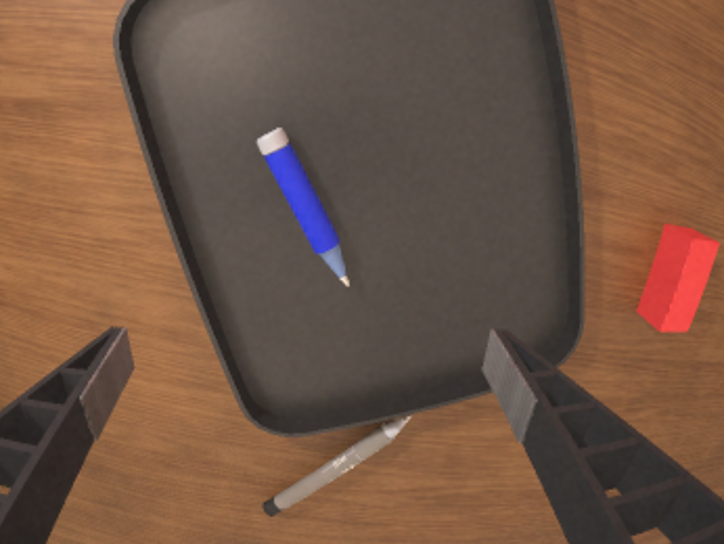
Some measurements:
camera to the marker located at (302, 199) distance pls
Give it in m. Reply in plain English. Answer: The range from the camera to the marker located at (302, 199) is 0.221 metres.
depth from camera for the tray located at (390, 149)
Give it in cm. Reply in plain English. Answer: The depth of the tray located at (390, 149) is 23.0 centimetres.
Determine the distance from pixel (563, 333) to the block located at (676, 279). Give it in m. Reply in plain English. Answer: The straight-line distance between pixel (563, 333) and the block located at (676, 279) is 0.084 metres.
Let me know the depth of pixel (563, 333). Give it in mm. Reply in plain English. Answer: Pixel (563, 333) sits 286 millimetres from the camera.
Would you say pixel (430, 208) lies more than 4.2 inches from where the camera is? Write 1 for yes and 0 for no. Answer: 1
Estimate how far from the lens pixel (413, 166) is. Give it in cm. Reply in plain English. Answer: From the viewpoint of this photo, pixel (413, 166) is 23.5 centimetres away.
